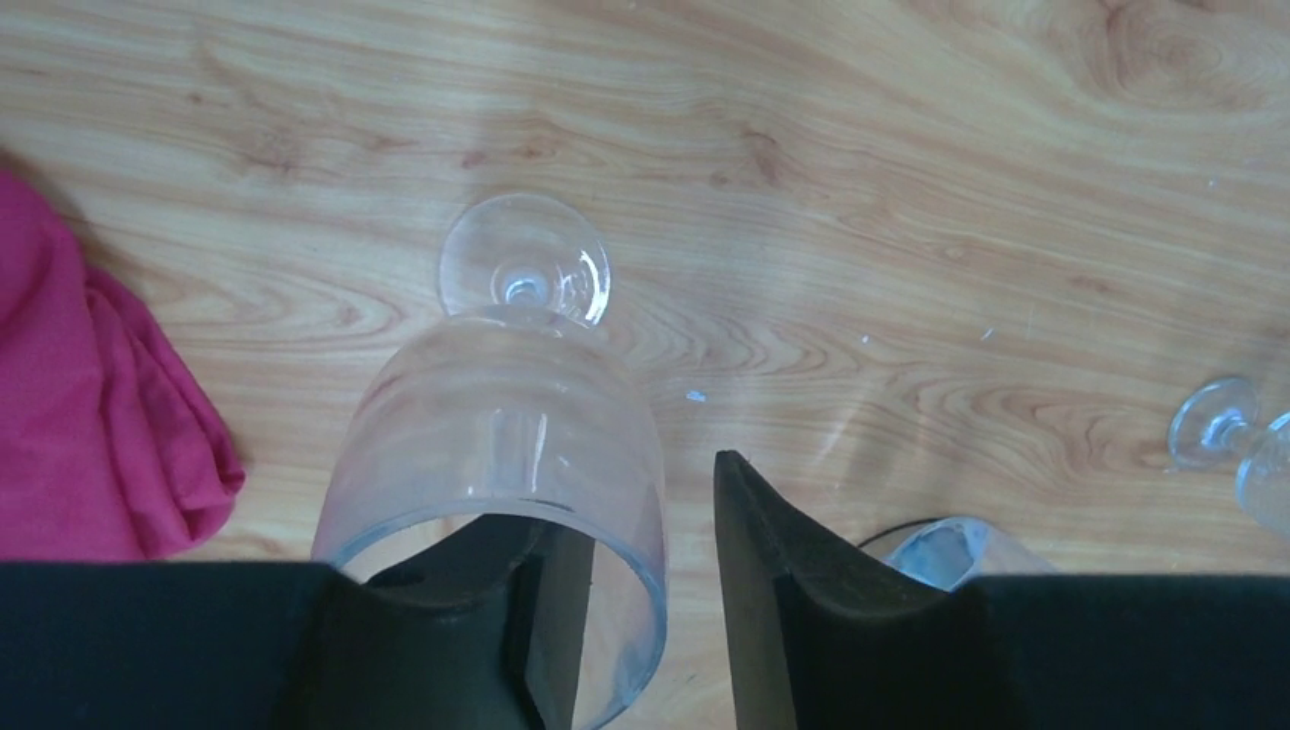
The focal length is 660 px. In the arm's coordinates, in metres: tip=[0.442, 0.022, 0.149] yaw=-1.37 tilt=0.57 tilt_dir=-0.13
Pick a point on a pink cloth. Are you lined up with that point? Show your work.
Pink cloth: at (122, 478)
Where the gripper would land: (593, 312)
Error right in the image ~ -0.173 m
Error up in the image ~ -0.049 m
Image right, in the arm's axes = (cos(yaw), sin(yaw)) = (cos(-1.37), sin(-1.37)) = (0.199, -0.980)
Image up, in the arm's axes = (-sin(yaw), cos(yaw)) = (0.980, 0.199)
Move = error right * image right + error up * image up = -0.173 * (0.199, -0.980) + (-0.049) * (0.980, 0.199) = (-0.082, 0.160) m
New position = tip + move = (0.442, 0.022) + (-0.082, 0.160) = (0.360, 0.182) m
Distance to move = sqrt((-0.082)**2 + 0.160**2) = 0.180 m
Lined up (within 0.02 m)? 0.180 >= 0.02, so no
